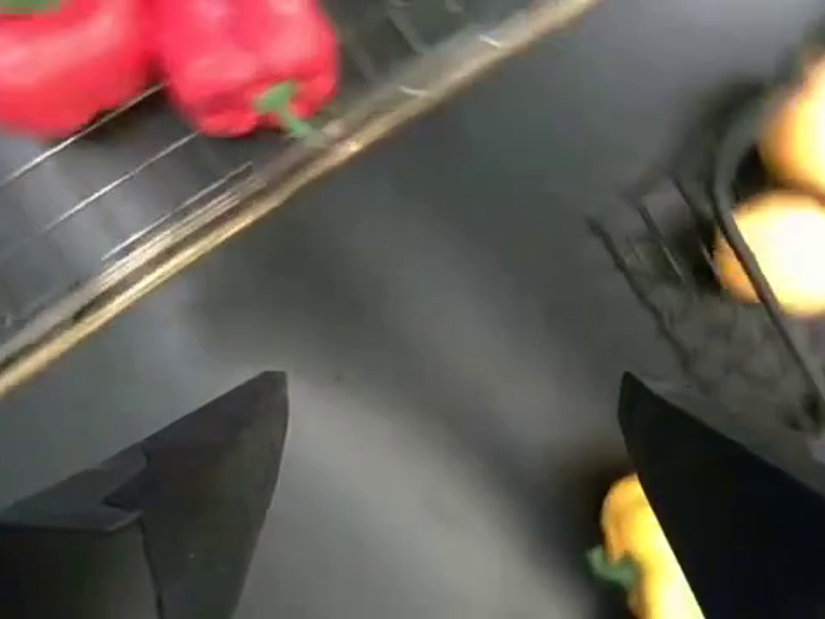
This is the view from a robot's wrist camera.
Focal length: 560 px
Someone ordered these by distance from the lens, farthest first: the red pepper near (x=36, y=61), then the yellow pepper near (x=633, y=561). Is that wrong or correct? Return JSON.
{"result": "wrong"}
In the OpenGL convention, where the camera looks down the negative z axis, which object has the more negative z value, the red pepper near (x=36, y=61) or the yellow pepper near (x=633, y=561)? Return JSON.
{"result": "the yellow pepper"}
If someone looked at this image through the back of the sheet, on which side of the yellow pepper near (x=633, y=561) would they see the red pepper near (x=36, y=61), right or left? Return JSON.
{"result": "right"}
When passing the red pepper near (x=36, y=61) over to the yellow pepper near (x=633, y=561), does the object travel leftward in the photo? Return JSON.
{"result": "no"}
